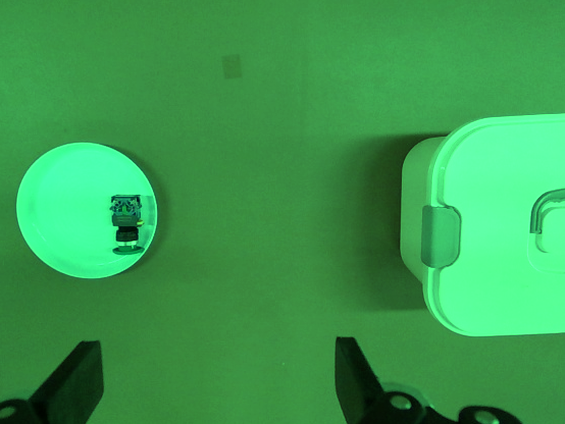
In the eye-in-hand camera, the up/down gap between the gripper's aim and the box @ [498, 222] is 0.014 m up.
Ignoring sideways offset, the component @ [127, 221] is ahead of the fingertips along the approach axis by 0.350 m.
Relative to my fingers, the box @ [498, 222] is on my right.
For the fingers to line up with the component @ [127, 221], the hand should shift 0.145 m left.
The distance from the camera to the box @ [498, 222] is 0.400 m.
